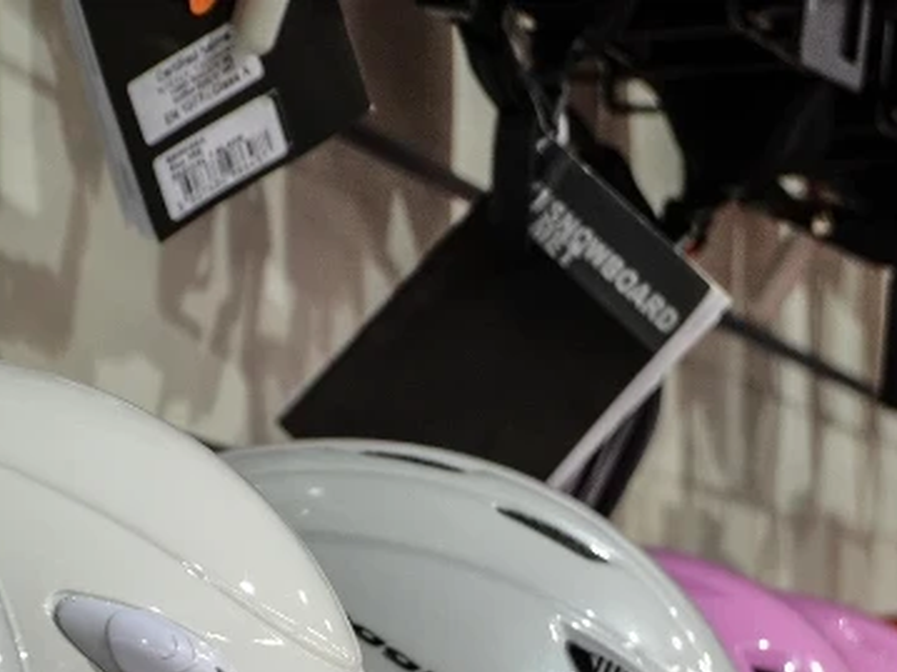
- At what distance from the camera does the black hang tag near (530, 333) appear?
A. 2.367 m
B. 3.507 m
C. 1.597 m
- C
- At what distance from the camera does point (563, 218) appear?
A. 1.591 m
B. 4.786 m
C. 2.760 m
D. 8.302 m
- A
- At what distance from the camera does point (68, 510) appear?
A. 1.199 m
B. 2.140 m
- A
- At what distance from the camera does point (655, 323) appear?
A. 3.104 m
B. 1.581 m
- B
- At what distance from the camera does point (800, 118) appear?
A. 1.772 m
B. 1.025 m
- A
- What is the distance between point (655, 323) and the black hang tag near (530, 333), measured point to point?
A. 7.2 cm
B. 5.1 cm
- B
